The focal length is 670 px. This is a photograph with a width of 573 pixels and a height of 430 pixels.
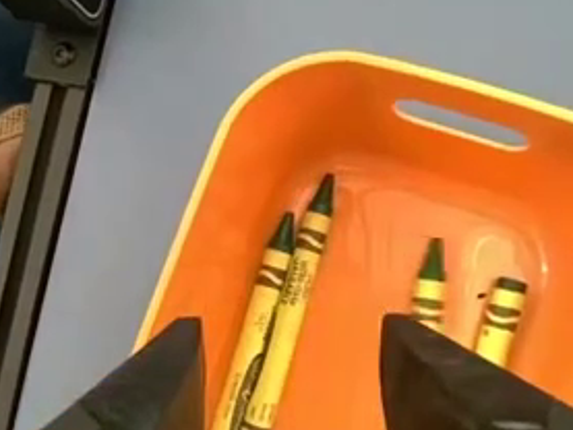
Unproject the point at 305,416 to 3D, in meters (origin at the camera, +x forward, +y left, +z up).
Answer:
(0.201, -0.005, -0.060)

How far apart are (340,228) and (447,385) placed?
128mm

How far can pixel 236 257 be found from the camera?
191 mm

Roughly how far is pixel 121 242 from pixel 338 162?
0.251ft

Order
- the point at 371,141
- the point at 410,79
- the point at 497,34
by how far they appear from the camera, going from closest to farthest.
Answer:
the point at 410,79, the point at 371,141, the point at 497,34

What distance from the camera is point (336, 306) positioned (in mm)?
204

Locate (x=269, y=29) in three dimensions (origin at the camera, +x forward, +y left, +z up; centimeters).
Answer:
(22.8, 0.6, 6.1)

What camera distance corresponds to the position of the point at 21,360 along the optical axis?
0.715 feet

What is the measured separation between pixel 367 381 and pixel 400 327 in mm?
106

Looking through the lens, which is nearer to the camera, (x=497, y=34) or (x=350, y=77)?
(x=350, y=77)

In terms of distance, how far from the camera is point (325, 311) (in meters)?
0.204

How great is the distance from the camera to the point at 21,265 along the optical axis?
22.4cm

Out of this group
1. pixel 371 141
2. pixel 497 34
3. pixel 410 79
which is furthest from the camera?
pixel 497 34

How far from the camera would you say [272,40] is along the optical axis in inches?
8.93

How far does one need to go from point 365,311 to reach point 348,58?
3.14 inches

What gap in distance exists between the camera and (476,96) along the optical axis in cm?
15.5

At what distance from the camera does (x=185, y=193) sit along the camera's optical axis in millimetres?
222

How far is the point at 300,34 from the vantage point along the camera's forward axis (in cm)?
22.6

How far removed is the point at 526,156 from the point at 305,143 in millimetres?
58

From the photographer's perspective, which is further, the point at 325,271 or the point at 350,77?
the point at 325,271

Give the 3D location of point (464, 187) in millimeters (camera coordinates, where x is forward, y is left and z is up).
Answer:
(201, -51, 8)

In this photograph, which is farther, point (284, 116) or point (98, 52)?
point (98, 52)

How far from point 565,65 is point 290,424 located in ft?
0.450
